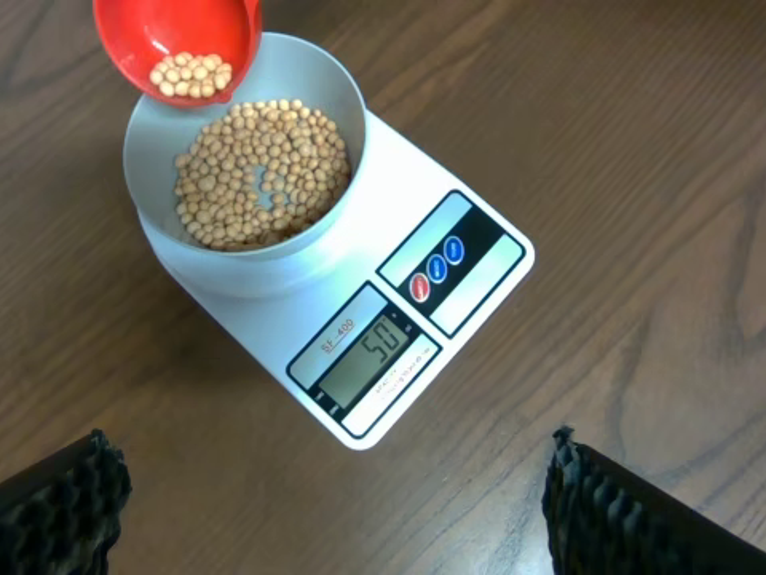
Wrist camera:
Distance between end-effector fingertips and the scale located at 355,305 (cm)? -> 19.2 cm
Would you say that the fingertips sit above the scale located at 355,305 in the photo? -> no
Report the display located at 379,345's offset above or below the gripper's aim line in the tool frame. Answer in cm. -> 8.0 cm down
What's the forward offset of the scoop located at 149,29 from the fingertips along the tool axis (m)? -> 0.166 m
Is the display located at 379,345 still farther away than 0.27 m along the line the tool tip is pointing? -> no
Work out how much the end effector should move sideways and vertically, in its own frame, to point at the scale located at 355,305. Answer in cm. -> 0.9 cm right; 6.2 cm down
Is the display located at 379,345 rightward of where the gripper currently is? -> yes
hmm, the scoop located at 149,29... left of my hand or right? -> left
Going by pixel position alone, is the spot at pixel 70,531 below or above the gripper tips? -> below
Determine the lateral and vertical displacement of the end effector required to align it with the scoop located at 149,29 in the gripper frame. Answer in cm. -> 7.8 cm left; 7.4 cm up
